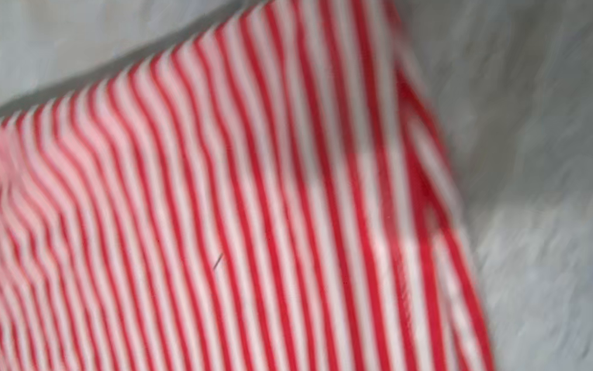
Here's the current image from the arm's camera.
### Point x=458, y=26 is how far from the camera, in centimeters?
The camera sees point x=458, y=26 at a depth of 11.9 centimeters.

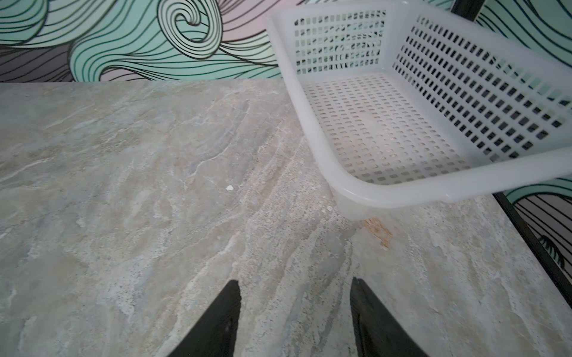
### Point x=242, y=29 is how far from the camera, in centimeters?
The camera sees point x=242, y=29 at a depth of 36.7 centimeters.

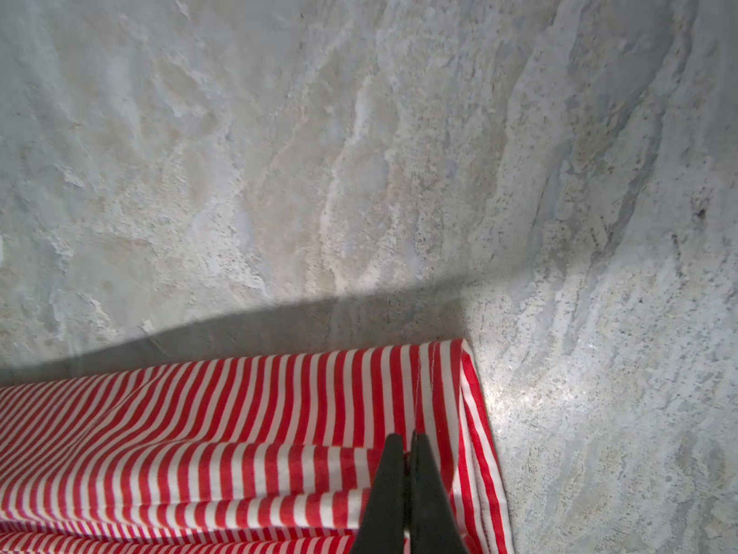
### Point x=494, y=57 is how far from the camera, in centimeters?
The camera sees point x=494, y=57 at a depth of 12.0 centimeters.

